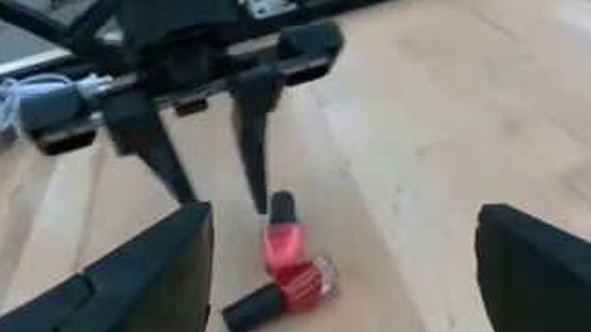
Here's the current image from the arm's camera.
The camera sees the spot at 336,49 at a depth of 12.8 inches.
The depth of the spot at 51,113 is 11.5 inches.
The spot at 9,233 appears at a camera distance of 17.0 inches.
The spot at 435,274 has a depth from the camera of 12.0 inches.
